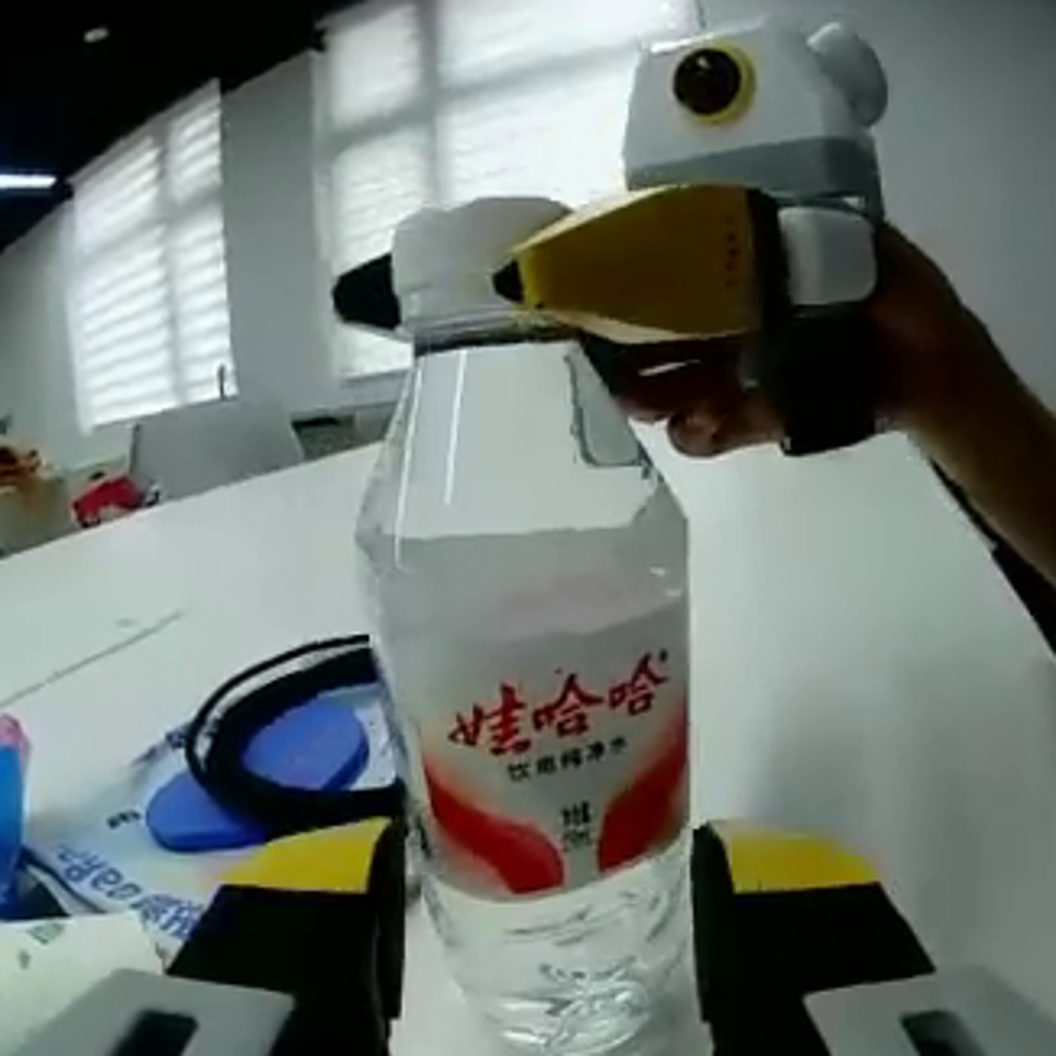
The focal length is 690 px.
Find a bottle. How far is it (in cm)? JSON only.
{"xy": [523, 529], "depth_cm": 9.3}
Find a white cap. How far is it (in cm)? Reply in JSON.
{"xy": [442, 257], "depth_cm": 9.8}
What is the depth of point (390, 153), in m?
2.420
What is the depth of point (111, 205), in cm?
303.5
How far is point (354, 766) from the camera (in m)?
0.235
